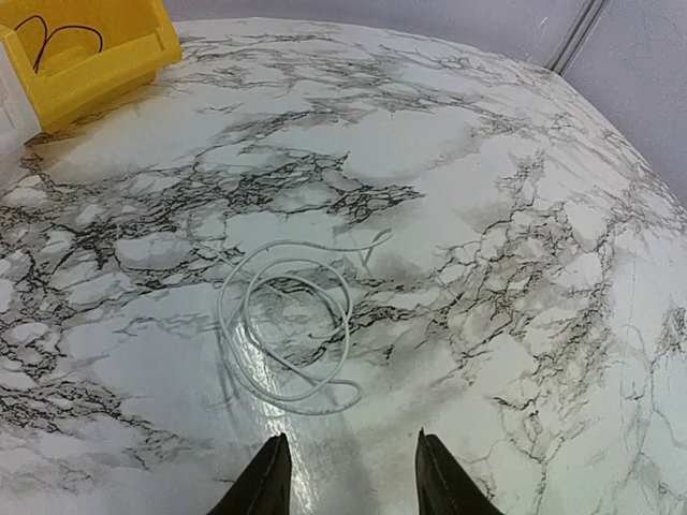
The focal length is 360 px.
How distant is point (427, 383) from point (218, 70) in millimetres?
287

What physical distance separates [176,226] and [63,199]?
0.255 ft

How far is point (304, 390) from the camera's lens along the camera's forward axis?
142 mm

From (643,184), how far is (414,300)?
470 mm

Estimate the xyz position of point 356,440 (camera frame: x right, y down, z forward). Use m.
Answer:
(0.003, 0.071, 0.135)

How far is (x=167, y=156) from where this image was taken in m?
0.196

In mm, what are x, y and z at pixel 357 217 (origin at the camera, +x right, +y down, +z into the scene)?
(4, -27, 204)

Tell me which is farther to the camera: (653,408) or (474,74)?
(474,74)

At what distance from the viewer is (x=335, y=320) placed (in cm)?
16.4

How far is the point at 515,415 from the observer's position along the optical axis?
15.6cm

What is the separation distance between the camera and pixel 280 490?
0.081 meters

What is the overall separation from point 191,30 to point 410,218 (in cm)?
31.9

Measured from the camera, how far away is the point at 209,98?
0.239 m

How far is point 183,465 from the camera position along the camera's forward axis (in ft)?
0.366

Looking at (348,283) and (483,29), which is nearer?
(348,283)

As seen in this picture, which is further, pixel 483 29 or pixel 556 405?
pixel 483 29

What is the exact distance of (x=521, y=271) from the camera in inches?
8.43
